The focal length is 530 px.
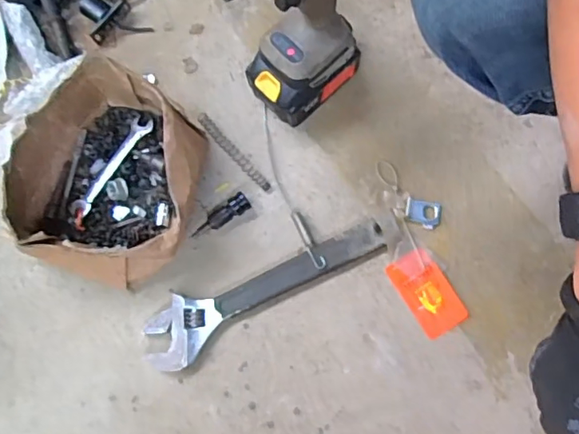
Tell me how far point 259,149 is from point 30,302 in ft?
0.987

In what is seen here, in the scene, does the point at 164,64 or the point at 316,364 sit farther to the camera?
the point at 164,64

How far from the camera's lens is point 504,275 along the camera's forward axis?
1.836 feet

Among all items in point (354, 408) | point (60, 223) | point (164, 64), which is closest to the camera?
point (354, 408)

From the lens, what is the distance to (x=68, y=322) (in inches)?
22.75

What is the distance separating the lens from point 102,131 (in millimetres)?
621

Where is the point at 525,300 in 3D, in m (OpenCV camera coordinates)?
(0.251, 0.089, 0.551)

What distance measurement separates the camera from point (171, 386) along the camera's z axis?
0.551 meters

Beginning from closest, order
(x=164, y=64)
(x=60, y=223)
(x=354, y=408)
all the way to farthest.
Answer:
(x=354, y=408), (x=60, y=223), (x=164, y=64)

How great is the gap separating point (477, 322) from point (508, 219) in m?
0.119

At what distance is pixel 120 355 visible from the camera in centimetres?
56.2

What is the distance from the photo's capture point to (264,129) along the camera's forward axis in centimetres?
61.7

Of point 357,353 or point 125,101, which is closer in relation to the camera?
point 357,353

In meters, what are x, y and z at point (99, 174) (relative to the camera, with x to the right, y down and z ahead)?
(-0.212, -0.047, 0.608)

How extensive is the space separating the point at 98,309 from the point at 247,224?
18.3 centimetres

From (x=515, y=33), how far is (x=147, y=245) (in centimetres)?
36.4

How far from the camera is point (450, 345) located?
547 millimetres

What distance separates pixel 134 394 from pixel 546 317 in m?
0.439

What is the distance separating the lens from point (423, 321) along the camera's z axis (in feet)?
1.819

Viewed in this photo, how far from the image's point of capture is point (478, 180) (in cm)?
59.4

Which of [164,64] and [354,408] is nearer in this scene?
[354,408]

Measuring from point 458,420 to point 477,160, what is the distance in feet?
0.938

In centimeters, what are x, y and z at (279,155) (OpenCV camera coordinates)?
(-1.0, -7.0, 61.1)
